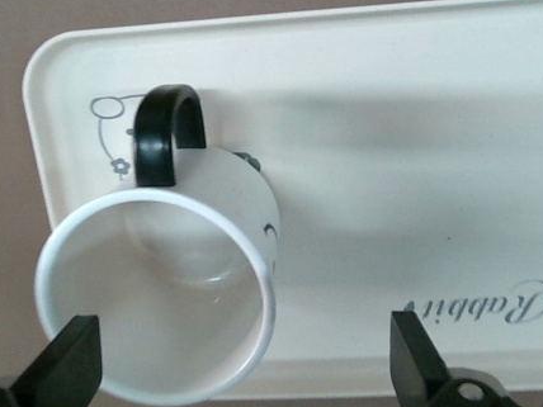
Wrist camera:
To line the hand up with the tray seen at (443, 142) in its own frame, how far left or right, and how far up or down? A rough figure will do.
Right: 10cm and up: 5cm.
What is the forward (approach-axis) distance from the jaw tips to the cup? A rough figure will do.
11cm.
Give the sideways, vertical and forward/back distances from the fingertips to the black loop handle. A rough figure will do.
Left: 3cm, up: 7cm and forward: 4cm.
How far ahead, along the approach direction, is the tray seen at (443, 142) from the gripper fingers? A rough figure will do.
10cm.
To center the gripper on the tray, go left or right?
Right.
